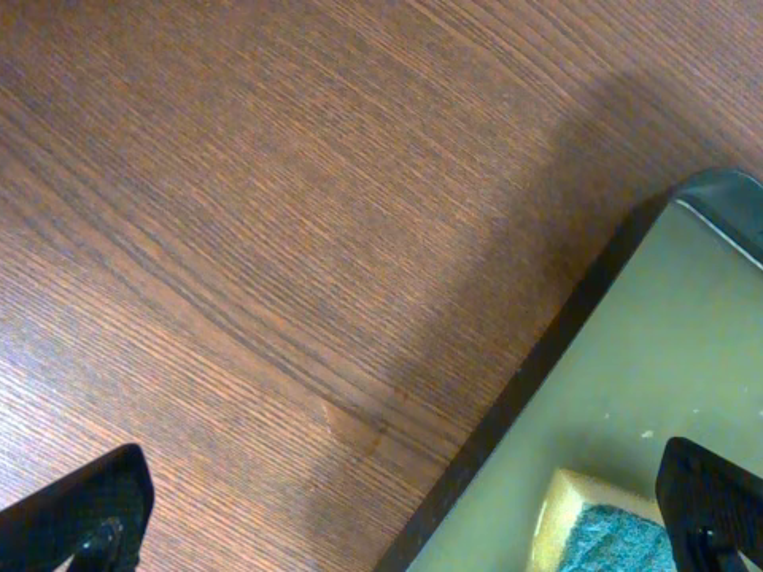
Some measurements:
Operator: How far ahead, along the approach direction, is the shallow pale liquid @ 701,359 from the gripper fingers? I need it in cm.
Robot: around 13.2 cm
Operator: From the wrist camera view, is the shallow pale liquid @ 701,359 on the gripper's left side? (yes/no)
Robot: no
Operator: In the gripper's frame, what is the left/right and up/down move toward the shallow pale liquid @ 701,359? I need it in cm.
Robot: right 13.8 cm; down 6.5 cm
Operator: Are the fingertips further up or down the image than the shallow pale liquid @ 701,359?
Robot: down
